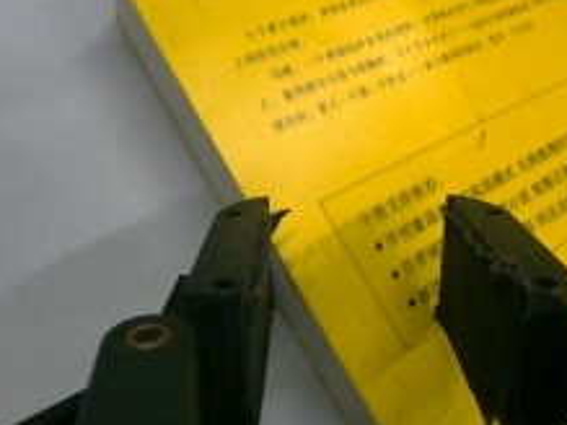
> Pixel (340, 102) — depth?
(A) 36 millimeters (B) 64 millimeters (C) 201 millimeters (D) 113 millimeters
D
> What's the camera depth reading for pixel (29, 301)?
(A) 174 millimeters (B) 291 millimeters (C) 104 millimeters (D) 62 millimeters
C
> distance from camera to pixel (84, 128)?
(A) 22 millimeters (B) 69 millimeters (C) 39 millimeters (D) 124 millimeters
D
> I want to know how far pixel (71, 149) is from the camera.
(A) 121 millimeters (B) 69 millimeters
A
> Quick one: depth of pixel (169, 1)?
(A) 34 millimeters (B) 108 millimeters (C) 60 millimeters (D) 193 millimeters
B
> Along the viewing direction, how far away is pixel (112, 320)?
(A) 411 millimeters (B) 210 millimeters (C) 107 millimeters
C
